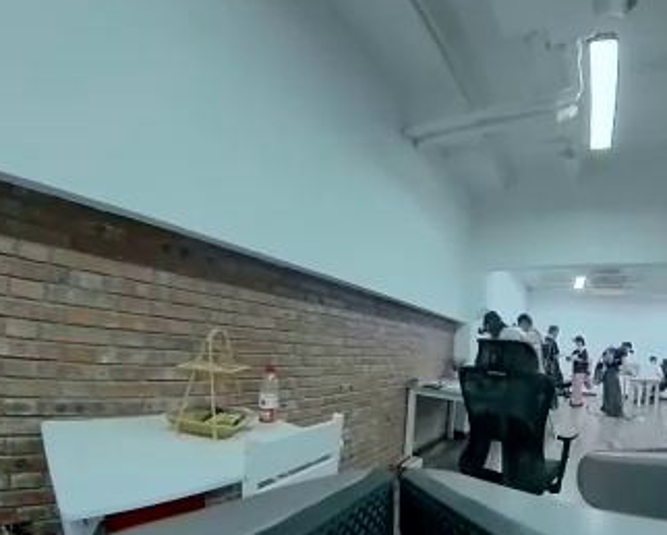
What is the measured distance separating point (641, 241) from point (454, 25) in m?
2.74

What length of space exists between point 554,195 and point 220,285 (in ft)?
11.66

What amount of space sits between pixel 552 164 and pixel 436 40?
2150mm

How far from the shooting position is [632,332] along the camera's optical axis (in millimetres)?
3784

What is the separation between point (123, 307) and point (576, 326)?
6.08m

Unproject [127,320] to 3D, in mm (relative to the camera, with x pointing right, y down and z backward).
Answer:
(-738, 166, -1041)

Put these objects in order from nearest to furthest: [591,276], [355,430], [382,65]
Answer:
[355,430]
[382,65]
[591,276]

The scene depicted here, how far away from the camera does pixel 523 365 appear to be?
123.6 cm

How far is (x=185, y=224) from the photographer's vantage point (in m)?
1.12

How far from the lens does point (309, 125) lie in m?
1.63

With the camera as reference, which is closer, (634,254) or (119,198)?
(119,198)

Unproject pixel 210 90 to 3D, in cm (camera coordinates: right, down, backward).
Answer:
(-50.5, -71.2, -119.8)

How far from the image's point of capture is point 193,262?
1263 mm

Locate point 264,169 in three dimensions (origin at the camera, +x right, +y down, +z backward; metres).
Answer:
(-0.310, -0.436, -1.397)

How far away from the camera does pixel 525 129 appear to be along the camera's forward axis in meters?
2.45

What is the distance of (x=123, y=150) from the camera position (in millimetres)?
953

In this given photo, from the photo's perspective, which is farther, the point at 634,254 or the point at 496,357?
the point at 634,254

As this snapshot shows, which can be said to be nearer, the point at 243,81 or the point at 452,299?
the point at 243,81

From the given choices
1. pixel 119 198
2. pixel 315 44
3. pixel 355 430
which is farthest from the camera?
pixel 355 430

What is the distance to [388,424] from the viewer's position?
88.06 inches

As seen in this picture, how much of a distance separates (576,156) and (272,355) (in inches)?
118.50

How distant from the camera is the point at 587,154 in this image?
2.73 meters

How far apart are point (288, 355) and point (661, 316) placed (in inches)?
237.15
